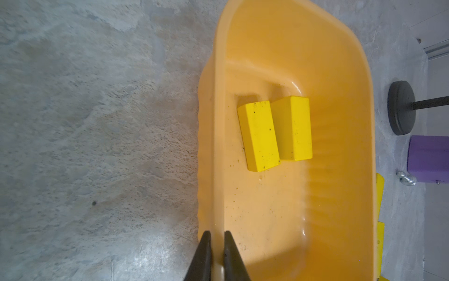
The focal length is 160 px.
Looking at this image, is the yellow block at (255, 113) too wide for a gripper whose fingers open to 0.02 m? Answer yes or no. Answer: Yes
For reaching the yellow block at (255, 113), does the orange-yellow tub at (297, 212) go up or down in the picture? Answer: Up
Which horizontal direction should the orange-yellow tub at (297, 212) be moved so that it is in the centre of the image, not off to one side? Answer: Left
